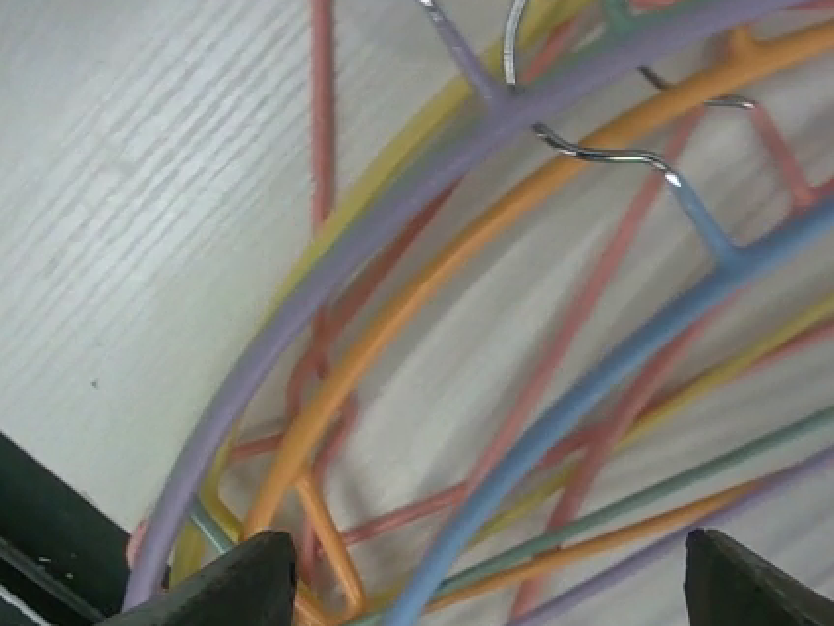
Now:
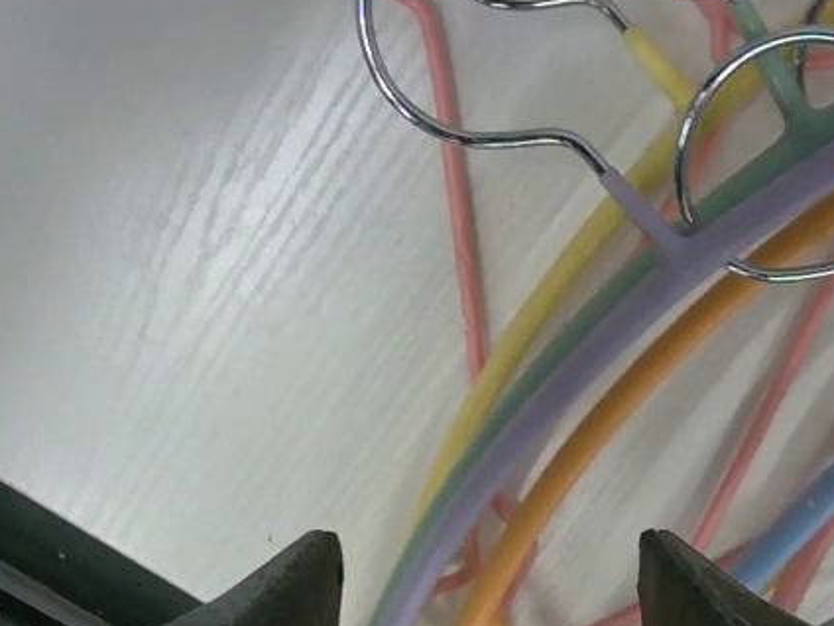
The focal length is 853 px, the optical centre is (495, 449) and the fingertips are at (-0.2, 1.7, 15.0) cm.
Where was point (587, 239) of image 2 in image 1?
[430, 113]
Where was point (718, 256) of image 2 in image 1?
[530, 111]
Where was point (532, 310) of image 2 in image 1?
[375, 171]
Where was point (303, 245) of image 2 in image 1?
[170, 89]
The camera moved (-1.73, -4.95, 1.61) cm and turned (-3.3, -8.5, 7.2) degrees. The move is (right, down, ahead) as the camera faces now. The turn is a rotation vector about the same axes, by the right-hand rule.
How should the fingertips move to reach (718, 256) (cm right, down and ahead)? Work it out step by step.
Same point in image 1: (530, 111)
Lens distortion: small
Corrected for the turn = (530, 111) rotated by (3.3, 8.5, -7.2) degrees = (613, 38)
Disparity in y = 38 - 256 = -218 px
Pixels from centre = 38 - 449 = -411 px
Depth = (focal length × move down - pixels from centre × move ahead) / disparity = (853 × (-4.95) - (-411) × 1.61) / (-218) = (-4222.35 - (-661.71)) / (-218) = -3560.64 / (-218) = 16.3 cm
Right of the camera = (x - centre x) × depth / focal length = (718 - 495) × 16.3 / 853 = 4.3 cm
Down from the camera = (y - centre y) × depth / focal length = (256 - 449) × 16.3 / 853 = -3.7 cm
Offset = (right, down, depth) - fingertips = (4.3, -3.7, 16.3) - (-0.2, 1.7, 15.0) = (4.5, -5.4, 1.3) cm
If I closed now, would that point be between the fingertips? no
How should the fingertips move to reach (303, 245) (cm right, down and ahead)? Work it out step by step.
Same point in image 1: (170, 89)
Lens distortion: small
Corrected for the turn = (170, 89) rotated by (3.3, 8.5, -7.2) degrees = (258, 84)
Disparity in y = 84 - 245 = -161 px
Pixels from centre = 84 - 449 = -365 px
Depth = (focal length × move down - pixels from centre × move ahead) / disparity = (853 × (-4.95) - (-365) × 1.61) / (-161) = (-4222.35 - (-587.65)) / (-161) = -3634.7 / (-161) = 22.6 cm
Right of the camera = (x - centre x) × depth / focal length = (303 - 495) × 22.6 / 853 = -5.1 cm
Down from the camera = (y - centre y) × depth / focal length = (245 - 449) × 22.6 / 853 = -5.4 cm
Offset = (right, down, depth) - fingertips = (-5.1, -5.4, 22.6) - (-0.2, 1.7, 15.0) = (-4.9, -7.1, 7.6) cm
If I closed now, would that point be between the fingertips? no
